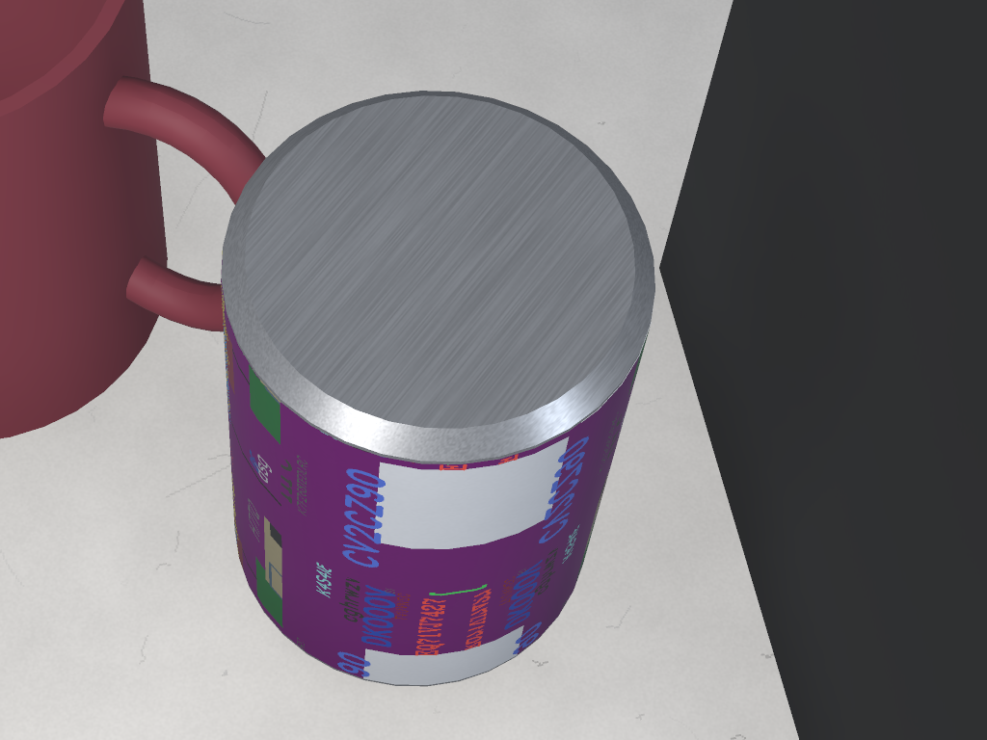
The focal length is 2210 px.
Query: Need to know the nearer one: the can located at (x=427, y=378) or the mug located at (x=92, y=202).
Result: Going with the can.
Query: Depth estimate for the spot at pixel (x=708, y=409), please.
Result: That's 0.481 m.
Query: How much is the distance from the mug located at (x=92, y=202) to the can located at (x=427, y=378)?
Result: Straight line: 0.094 m.
Query: Guess how far the spot at pixel (x=246, y=556) is from the lens.
Result: I'd say 0.443 m.
Query: Which is nearer in depth, the spot at pixel (x=279, y=171) or the spot at pixel (x=707, y=164)?
Result: The spot at pixel (x=279, y=171) is closer to the camera.
Query: Which is closer to the camera if you compare the spot at pixel (x=338, y=291) and the spot at pixel (x=722, y=10)?
Result: It looks like the spot at pixel (x=338, y=291) is nearer.
Query: How far would I have to move to get from the spot at pixel (x=722, y=10) to the spot at pixel (x=393, y=191) in a straight line?
Result: Approximately 0.189 m.
Query: Give me the depth of the spot at pixel (x=393, y=191).
Result: Roughly 0.378 m.
